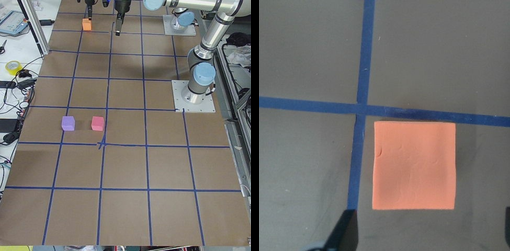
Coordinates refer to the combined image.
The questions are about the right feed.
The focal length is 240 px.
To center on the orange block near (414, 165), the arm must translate left.
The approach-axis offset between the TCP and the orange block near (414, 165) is 1.1 centimetres.
